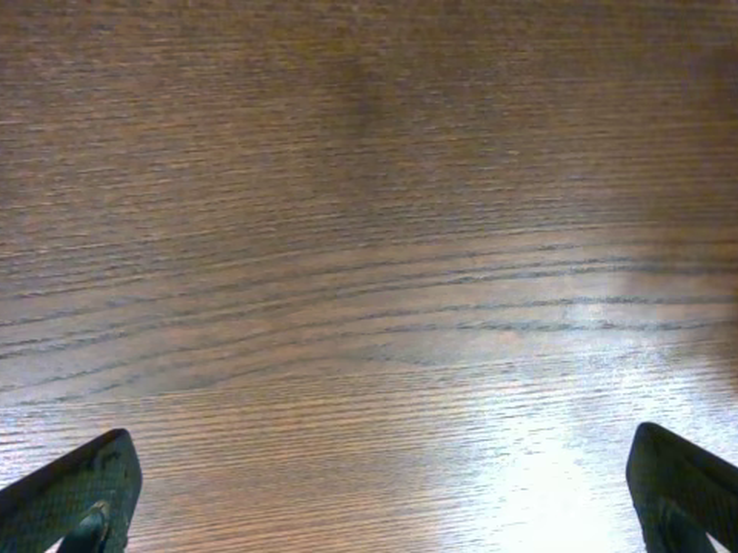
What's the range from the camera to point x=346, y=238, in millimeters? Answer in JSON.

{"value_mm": 146}

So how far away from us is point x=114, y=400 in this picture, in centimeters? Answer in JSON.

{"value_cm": 15.3}

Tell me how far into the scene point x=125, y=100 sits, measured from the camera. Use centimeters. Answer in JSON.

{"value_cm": 12.7}

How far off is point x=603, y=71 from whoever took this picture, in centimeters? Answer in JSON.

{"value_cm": 14.0}

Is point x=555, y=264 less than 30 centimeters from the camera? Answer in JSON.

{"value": true}

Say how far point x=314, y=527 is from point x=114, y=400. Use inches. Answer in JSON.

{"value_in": 3.3}

